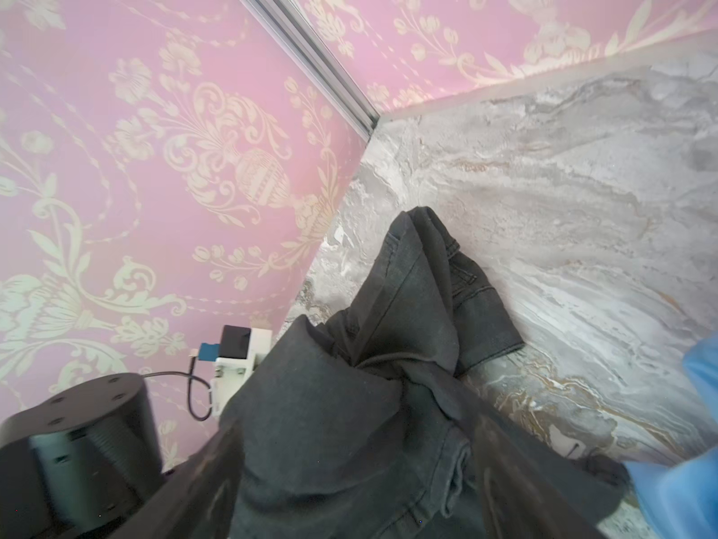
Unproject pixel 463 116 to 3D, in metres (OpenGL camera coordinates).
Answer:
(0.138, 0.189, -0.398)

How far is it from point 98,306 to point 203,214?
0.173 metres

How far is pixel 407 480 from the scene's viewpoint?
230mm

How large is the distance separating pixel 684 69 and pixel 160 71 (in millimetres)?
547

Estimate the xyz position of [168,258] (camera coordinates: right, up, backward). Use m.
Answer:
(-0.273, 0.015, -0.427)

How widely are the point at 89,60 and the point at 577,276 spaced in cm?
54.5

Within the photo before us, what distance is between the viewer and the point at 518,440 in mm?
201

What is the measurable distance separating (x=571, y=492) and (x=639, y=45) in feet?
1.227

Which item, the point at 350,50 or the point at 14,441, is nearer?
the point at 14,441

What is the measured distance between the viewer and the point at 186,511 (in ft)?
0.215

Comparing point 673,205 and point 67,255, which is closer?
point 673,205

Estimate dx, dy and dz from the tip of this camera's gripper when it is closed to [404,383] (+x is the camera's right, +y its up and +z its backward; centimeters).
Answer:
(3.8, -3.6, -14.8)

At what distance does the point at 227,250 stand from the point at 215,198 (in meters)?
0.077

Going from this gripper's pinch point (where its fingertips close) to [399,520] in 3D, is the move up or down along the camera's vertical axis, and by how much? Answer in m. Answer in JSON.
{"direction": "down", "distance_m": 0.123}

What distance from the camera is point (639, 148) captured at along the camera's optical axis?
249 mm

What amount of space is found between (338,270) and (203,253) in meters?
0.208

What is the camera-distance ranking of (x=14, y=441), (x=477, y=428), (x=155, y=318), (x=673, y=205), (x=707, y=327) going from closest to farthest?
(x=477, y=428) < (x=14, y=441) < (x=707, y=327) < (x=673, y=205) < (x=155, y=318)

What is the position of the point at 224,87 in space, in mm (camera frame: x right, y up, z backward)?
(-196, 248, -431)

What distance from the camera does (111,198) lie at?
14.76 inches

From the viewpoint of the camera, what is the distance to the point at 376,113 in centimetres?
56.9

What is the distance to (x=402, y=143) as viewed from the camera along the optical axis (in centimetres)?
46.3

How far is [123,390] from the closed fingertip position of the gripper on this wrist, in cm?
16.9

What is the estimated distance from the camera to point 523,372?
9.53 inches

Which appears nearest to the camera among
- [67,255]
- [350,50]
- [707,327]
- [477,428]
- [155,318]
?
[477,428]

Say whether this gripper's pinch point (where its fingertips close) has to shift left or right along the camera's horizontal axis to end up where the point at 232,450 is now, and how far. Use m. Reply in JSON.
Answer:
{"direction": "left", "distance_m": 0.034}

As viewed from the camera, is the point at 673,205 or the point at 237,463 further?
the point at 673,205

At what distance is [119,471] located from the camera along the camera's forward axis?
0.551 ft
